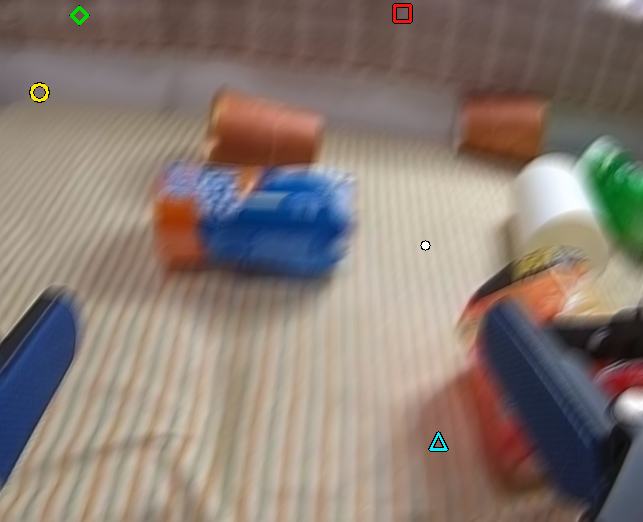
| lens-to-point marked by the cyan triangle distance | 25 cm |
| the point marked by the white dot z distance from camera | 36 cm |
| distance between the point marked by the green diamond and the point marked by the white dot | 38 cm |
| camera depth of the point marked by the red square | 40 cm |
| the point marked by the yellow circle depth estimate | 44 cm |
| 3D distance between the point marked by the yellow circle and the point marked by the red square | 39 cm |
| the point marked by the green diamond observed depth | 38 cm |
